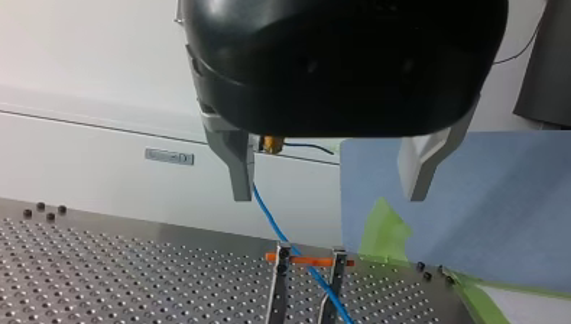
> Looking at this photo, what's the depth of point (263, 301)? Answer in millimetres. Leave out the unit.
456
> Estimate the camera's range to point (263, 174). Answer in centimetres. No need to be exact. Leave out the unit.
106
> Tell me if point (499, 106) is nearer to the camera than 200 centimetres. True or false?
True.
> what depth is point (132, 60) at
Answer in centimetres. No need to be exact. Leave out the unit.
126
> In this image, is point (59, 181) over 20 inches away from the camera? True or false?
True.
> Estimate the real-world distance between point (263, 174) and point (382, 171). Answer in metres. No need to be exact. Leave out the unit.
0.30
